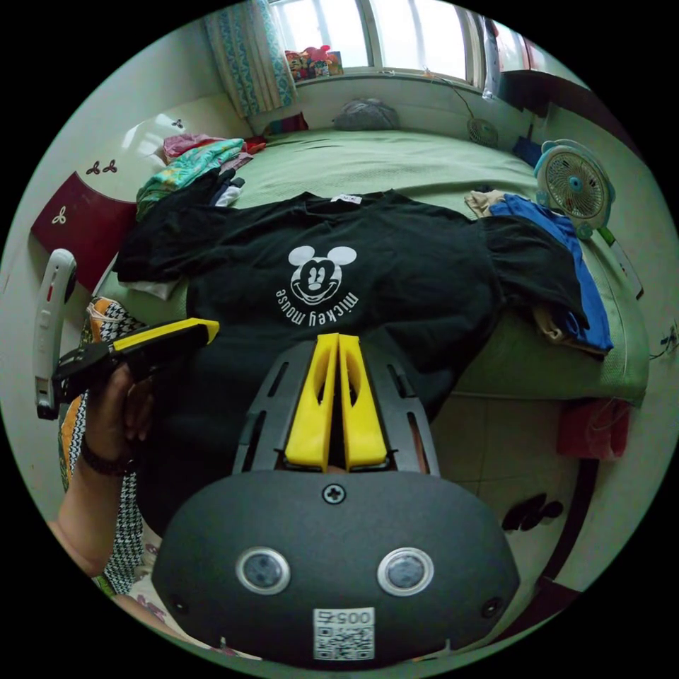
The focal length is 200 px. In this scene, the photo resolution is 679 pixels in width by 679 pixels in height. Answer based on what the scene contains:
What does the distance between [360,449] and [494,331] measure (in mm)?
261

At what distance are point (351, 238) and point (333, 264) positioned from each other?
7.1cm

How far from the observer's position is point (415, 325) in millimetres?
207

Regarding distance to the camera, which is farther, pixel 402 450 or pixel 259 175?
pixel 259 175

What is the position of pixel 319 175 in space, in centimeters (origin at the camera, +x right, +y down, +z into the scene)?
(-5.9, -47.8, 43.7)

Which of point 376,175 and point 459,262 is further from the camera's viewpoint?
point 376,175

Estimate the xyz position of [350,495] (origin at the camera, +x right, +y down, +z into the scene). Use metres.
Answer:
(0.003, 0.042, 0.045)

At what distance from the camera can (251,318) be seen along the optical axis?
293 millimetres

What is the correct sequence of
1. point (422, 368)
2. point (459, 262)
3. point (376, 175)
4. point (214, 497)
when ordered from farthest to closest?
point (376, 175) → point (459, 262) → point (422, 368) → point (214, 497)

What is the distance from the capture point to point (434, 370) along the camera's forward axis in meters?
0.202

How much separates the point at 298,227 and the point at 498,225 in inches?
14.69

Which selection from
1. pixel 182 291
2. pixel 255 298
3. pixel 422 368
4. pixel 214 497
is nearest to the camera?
pixel 214 497

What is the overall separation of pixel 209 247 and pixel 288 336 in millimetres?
326

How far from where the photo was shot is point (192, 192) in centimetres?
34.8

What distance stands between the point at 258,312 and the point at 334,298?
0.408ft

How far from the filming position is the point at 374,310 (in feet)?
0.817

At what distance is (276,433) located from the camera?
66mm

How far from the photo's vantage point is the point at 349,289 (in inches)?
10.40

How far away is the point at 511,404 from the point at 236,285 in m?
0.935

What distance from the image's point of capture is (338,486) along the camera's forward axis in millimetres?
48

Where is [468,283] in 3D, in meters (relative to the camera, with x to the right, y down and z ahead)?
(0.175, -0.084, 0.229)

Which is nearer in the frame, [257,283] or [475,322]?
[475,322]

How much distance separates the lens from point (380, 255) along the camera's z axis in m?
0.279
